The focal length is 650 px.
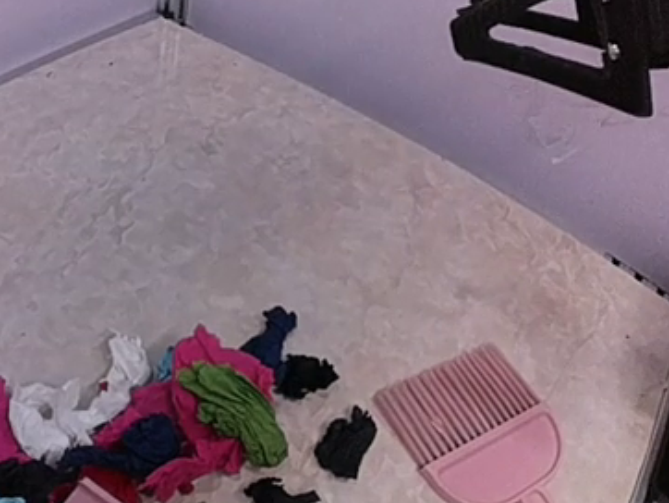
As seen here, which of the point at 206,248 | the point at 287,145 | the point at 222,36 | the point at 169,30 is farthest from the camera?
the point at 222,36

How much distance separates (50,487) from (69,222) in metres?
0.256

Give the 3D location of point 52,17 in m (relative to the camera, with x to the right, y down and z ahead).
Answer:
(-0.317, -0.279, 0.677)

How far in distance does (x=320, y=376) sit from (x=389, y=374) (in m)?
0.059

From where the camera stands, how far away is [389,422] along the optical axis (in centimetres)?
43.2

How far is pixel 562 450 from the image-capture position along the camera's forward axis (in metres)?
0.446

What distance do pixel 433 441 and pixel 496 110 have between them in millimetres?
409

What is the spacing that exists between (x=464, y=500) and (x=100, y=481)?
227 millimetres

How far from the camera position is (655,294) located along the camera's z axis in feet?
2.005

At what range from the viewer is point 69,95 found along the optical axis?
0.626m

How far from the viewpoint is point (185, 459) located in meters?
0.332

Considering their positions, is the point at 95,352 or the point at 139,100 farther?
the point at 139,100

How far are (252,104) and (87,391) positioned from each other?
0.382m

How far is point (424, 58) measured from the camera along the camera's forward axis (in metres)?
0.715

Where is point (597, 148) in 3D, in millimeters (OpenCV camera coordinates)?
(282, -112, 657)

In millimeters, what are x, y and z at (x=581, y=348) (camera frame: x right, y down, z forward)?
(212, 78, 528)

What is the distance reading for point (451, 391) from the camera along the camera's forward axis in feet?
1.497

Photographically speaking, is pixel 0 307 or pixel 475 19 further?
pixel 0 307

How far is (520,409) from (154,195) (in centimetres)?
34.3

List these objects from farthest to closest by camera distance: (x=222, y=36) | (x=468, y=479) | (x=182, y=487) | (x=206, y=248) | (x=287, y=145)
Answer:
(x=222, y=36), (x=287, y=145), (x=206, y=248), (x=468, y=479), (x=182, y=487)

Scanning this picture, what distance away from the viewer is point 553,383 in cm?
49.3

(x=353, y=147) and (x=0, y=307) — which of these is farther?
(x=353, y=147)

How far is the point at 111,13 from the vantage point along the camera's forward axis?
0.760 m
